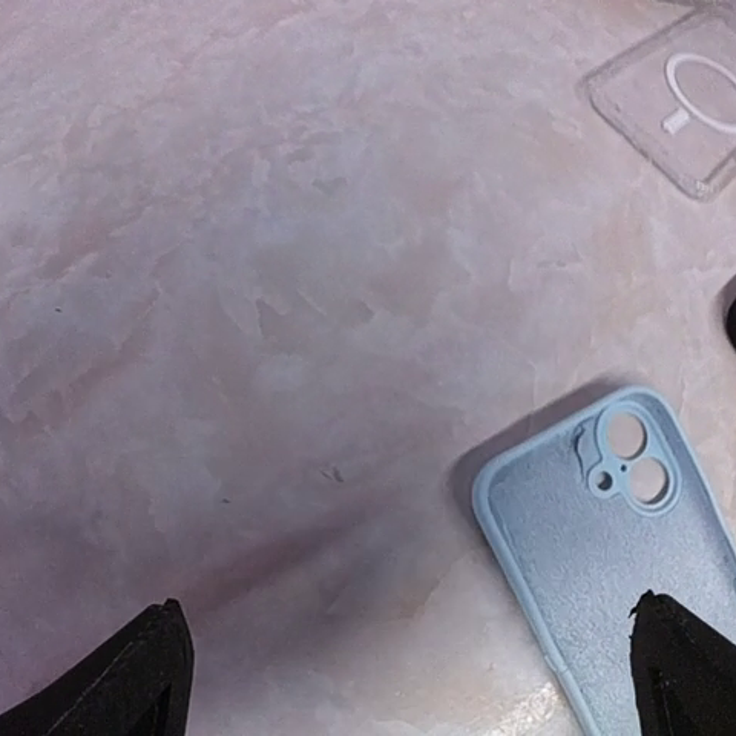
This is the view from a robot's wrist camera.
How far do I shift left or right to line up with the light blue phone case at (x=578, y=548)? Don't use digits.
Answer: Right by six centimetres
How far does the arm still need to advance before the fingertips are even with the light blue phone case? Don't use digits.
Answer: Six centimetres
